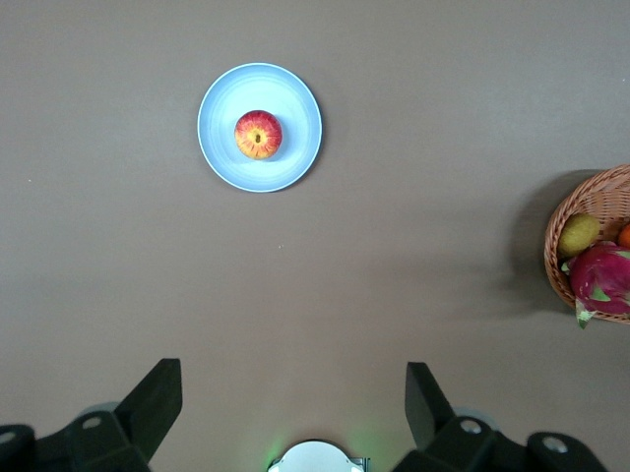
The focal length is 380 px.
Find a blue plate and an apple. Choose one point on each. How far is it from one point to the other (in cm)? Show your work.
Blue plate: at (257, 86), depth ≈ 60.1 cm
Apple: at (259, 130), depth ≈ 56.3 cm
Gap in the image plane ≈ 8.2 cm
Depth gap = 60.1 − 56.3 = 3.8 cm
Distance = √(gap in the image plane² + depth gap²) = √(8.2² + 3.8²) = 9.0 cm
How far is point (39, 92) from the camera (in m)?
0.63
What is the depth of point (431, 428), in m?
0.12
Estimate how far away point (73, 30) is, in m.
0.61
